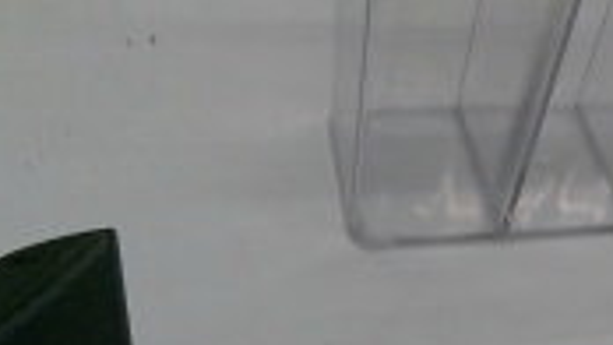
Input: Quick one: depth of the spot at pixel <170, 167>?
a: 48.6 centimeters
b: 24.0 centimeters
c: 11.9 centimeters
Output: b
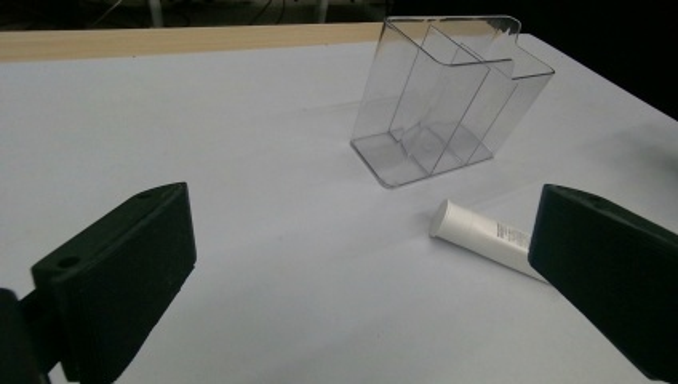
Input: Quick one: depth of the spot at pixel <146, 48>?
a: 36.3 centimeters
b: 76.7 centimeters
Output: a
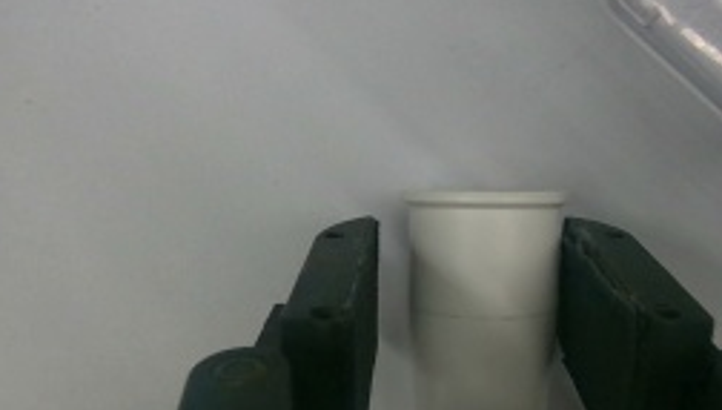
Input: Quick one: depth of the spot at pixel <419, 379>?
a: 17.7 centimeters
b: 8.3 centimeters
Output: b
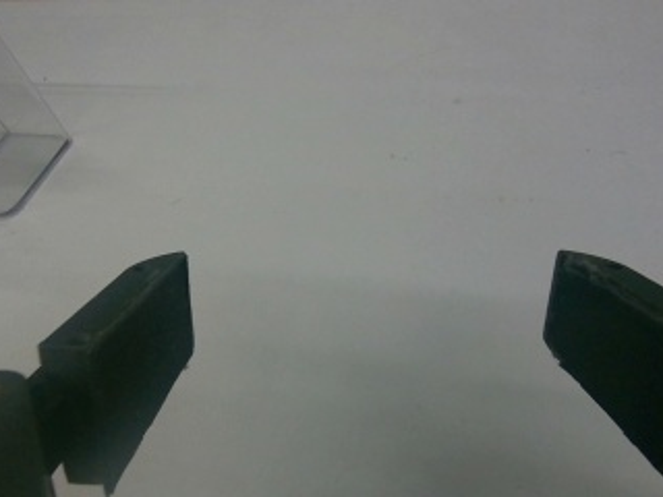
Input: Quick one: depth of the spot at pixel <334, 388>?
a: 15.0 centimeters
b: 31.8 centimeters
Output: a
